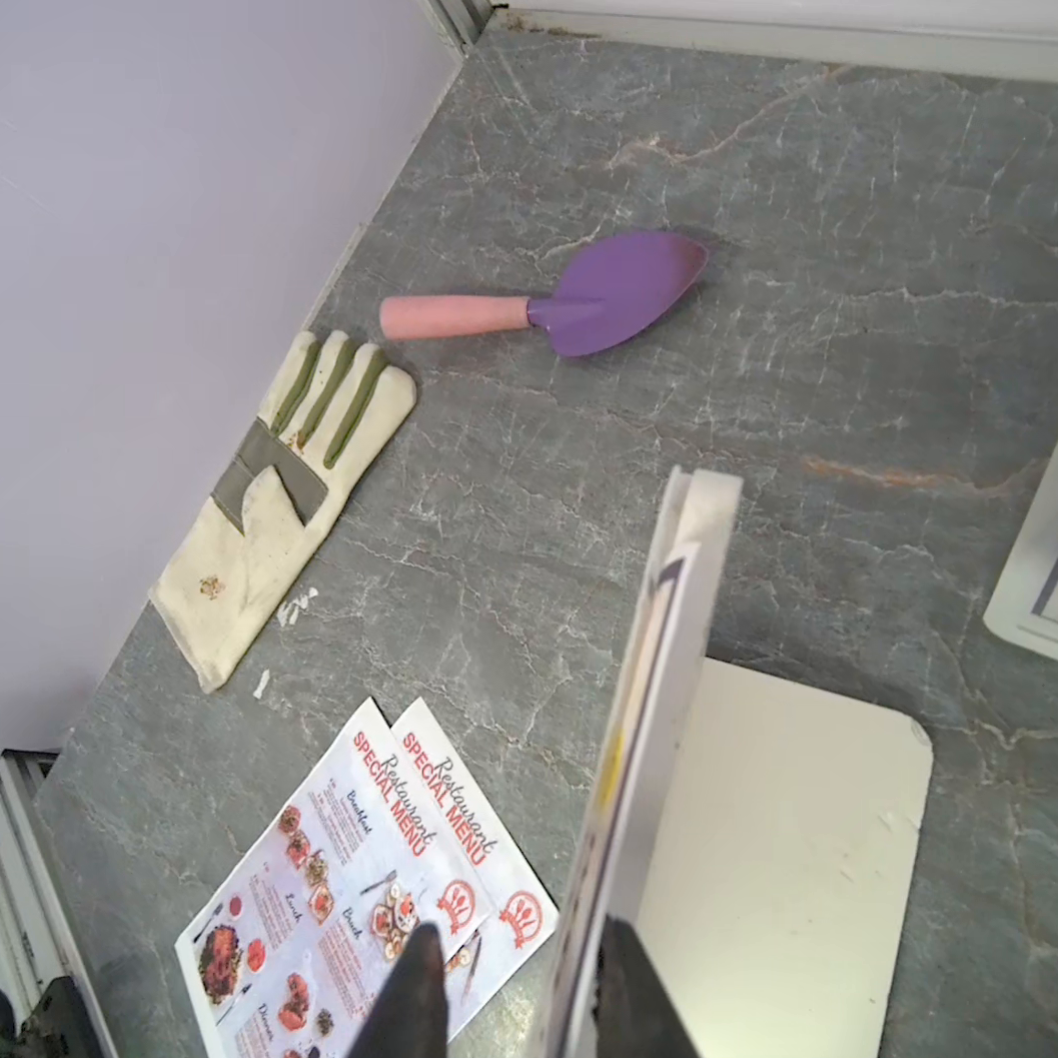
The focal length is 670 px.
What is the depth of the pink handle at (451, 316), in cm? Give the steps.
Actual size: about 9.7 cm
Edges: (380, 319), (526, 314)
Apparent size = sqrt((526 - 380)^2 + (319 - 314)^2) = 146 px
Distance = focal length * actual size / apparent size = 670 * 9.7 / 146 = 44.5 cm
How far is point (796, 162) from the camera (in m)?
0.360
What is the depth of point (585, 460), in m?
0.377
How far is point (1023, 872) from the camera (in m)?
0.241
